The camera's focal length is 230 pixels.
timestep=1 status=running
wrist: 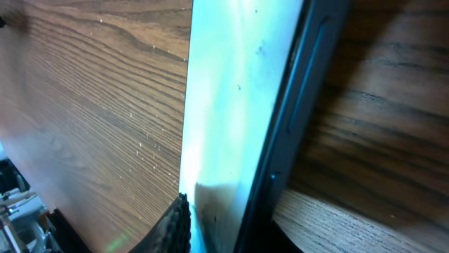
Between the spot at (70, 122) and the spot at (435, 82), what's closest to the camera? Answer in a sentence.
Comparing the spot at (70, 122) with the spot at (435, 82), the nearer to the camera is the spot at (435, 82).
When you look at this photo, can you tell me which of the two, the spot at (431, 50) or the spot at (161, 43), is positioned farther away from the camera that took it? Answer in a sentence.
Of the spot at (431, 50) and the spot at (161, 43), the more remote from the camera is the spot at (161, 43).
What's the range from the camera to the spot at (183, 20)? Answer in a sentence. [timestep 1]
As far as I can tell, the spot at (183, 20) is 0.108 m from the camera.
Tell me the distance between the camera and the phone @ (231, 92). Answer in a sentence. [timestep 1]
Measured from the camera, the phone @ (231, 92) is 0.077 m away.
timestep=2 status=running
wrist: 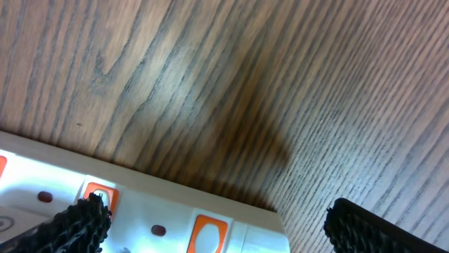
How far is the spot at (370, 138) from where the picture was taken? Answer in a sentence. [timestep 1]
From the lens, the spot at (370, 138) is about 0.075 m away.
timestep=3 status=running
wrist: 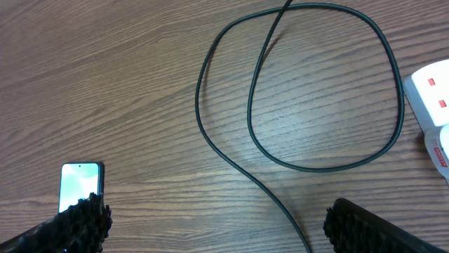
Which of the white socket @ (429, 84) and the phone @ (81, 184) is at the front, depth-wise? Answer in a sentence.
Comparing the white socket @ (429, 84) with the phone @ (81, 184), the nearer to the camera is the white socket.
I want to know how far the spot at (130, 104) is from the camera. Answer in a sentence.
Looking through the camera, the spot at (130, 104) is about 0.336 m away.
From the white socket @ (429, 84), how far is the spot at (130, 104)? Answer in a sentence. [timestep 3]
The estimated distance from the spot at (130, 104) to the white socket @ (429, 84) is 0.354 m.
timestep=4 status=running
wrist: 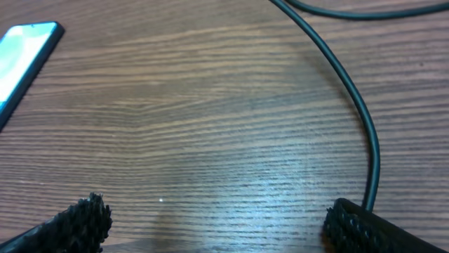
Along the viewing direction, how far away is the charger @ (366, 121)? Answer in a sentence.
The depth at the charger @ (366, 121) is 0.122 m.
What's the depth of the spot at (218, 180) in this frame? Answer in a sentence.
The range from the camera to the spot at (218, 180) is 0.132 m.
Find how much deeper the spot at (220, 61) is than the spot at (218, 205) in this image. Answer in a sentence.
From the camera, the spot at (220, 61) is more distant than the spot at (218, 205) by 0.048 m.
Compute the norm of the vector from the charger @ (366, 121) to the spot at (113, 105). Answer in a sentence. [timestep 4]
The 3D distance between the charger @ (366, 121) and the spot at (113, 105) comes to 0.173 m.
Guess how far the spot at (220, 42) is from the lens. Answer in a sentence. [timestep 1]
The camera is separated from the spot at (220, 42) by 0.078 m.
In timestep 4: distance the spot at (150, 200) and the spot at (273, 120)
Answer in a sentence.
Going straight from the spot at (150, 200) to the spot at (273, 120) covers 0.089 m.
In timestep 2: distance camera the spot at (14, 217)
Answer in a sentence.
The estimated depth of the spot at (14, 217) from the camera is 0.090 m.
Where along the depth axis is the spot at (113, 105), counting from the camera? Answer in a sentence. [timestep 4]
Relative to the camera, the spot at (113, 105) sits at a depth of 0.178 m.
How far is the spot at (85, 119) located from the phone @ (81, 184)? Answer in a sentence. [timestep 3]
The real-world distance between the spot at (85, 119) and the phone @ (81, 184) is approximately 0.100 m.
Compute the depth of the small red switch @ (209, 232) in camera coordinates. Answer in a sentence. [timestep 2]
The small red switch @ (209, 232) has a depth from the camera of 0.107 m.
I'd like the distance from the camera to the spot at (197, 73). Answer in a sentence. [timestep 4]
Looking through the camera, the spot at (197, 73) is about 0.173 m away.
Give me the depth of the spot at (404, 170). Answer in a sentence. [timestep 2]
The spot at (404, 170) is at a depth of 0.121 m.
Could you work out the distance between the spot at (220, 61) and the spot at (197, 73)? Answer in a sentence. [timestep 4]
The spot at (197, 73) lies at a distance from the spot at (220, 61) of about 0.020 m.
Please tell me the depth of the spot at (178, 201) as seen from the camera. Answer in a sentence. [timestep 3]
The camera is separated from the spot at (178, 201) by 0.295 m.
